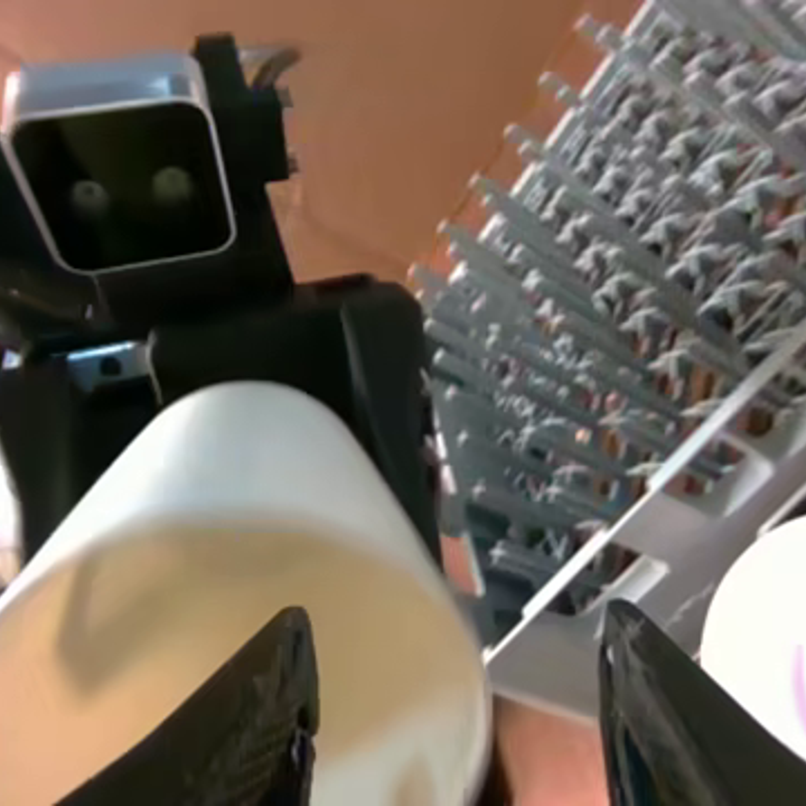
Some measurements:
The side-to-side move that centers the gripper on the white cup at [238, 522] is 3.0 centimeters left.
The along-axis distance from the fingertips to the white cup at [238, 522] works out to 1.6 centimeters.
